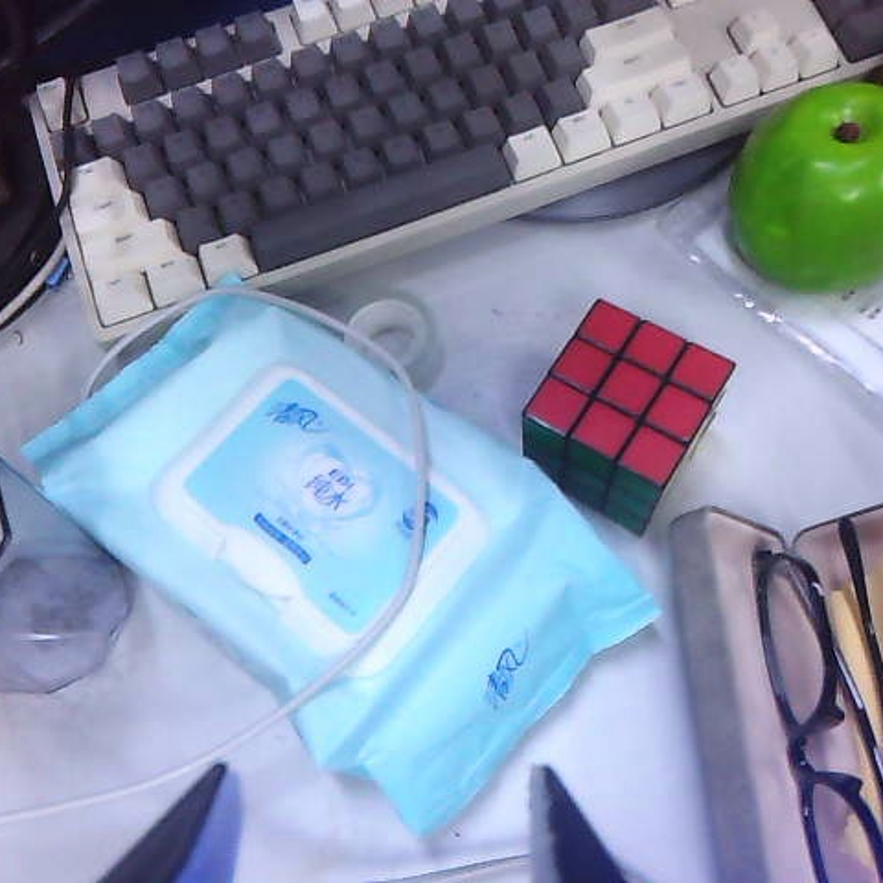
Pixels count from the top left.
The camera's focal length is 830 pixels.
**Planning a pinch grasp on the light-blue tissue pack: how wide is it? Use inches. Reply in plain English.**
Maybe 4.6 inches.

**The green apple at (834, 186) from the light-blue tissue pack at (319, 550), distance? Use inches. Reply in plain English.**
approx 9.2 inches

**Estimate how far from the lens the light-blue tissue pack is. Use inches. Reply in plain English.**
11.9 inches, roughly.

